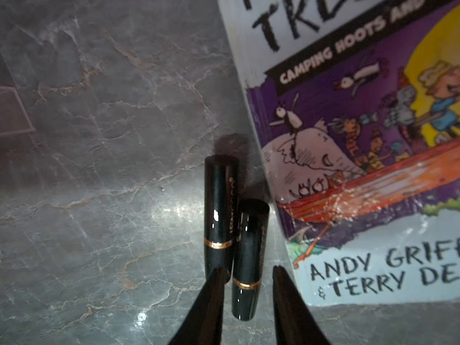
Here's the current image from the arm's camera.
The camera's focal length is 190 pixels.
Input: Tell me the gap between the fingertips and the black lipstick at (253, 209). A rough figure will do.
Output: The black lipstick at (253, 209) is 4 centimetres away.
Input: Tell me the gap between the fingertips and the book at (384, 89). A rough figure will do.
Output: The book at (384, 89) is 10 centimetres away.
